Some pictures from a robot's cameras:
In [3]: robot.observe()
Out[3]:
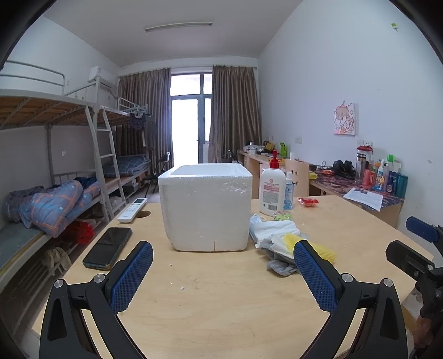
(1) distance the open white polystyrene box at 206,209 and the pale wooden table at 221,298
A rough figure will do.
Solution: around 16 cm
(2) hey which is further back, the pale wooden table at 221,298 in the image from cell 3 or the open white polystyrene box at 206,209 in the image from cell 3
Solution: the open white polystyrene box
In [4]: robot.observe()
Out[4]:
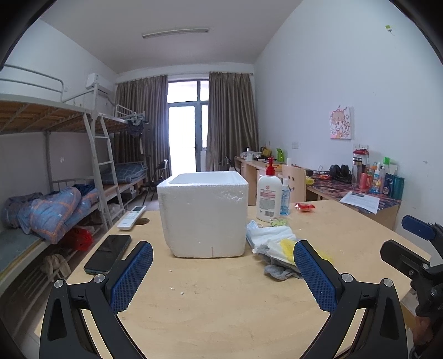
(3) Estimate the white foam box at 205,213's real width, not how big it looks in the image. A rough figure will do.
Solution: around 17 cm
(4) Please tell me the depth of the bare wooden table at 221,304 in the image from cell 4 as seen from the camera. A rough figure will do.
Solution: around 22 cm
